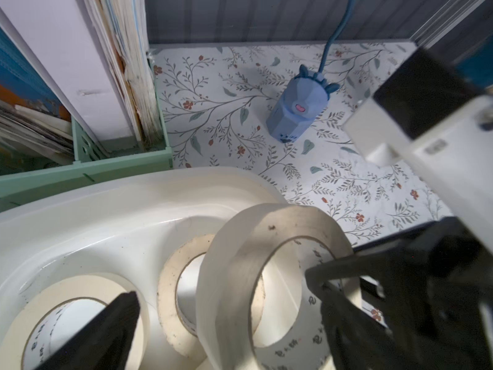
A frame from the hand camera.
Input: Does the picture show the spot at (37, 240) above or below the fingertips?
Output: The spot at (37, 240) appears above the fingertips in the picture.
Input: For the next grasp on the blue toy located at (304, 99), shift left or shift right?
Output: Right, I think.
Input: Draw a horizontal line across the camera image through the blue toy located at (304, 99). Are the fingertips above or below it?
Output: The fingertips appear below the blue toy located at (304, 99) in the camera image.
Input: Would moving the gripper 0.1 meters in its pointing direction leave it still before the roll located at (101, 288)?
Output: no
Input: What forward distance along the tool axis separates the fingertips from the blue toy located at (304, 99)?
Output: That'd be 22.0 centimeters.
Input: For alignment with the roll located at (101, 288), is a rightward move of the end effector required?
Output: no
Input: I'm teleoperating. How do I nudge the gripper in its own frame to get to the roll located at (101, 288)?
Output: It's 12.4 centimeters left, 9.0 centimeters down and 7.7 centimeters forward in the gripper's frame.
